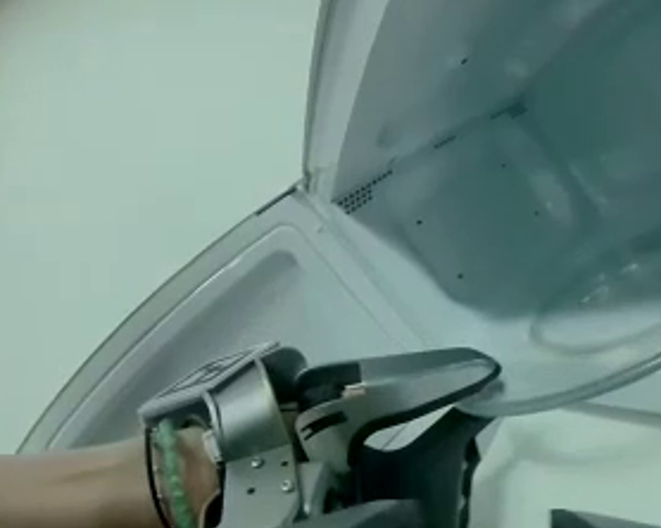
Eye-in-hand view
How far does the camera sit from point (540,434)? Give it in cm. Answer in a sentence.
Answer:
Point (540,434) sits 18.7 cm from the camera.
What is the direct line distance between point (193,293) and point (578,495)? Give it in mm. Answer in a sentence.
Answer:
distance from point (193,293) to point (578,495) is roughly 298 mm
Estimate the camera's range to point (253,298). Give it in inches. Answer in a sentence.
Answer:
Point (253,298) appears at a camera distance of 12.3 in.
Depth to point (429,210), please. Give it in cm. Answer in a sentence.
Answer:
The distance from the camera to point (429,210) is 34.0 cm.
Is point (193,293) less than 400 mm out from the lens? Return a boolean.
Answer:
True
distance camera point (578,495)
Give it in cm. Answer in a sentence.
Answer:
In camera coordinates, point (578,495) has a depth of 12.4 cm.
